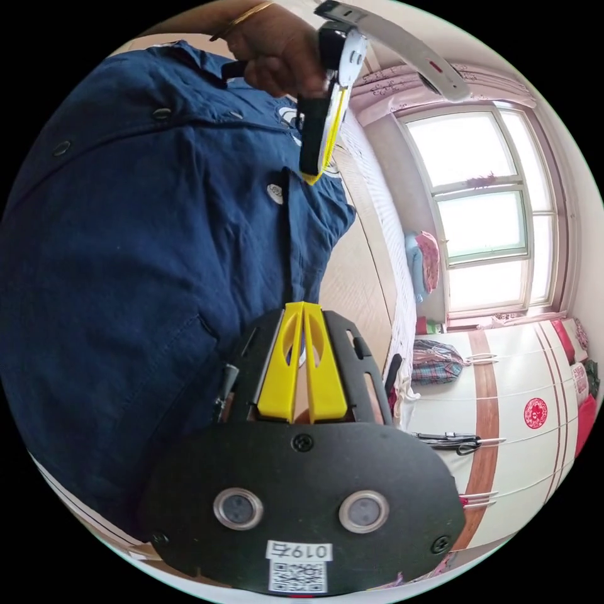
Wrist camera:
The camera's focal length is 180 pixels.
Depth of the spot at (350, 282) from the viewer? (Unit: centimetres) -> 42.5 centimeters.
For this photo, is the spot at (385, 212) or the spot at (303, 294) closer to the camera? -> The spot at (303, 294).
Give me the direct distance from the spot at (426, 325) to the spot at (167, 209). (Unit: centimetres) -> 344.6 centimeters.
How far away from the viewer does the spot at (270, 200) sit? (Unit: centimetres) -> 22.5 centimeters.
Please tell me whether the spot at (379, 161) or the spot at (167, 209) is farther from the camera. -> The spot at (379, 161).
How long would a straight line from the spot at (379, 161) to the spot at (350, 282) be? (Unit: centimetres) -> 252.6 centimeters.
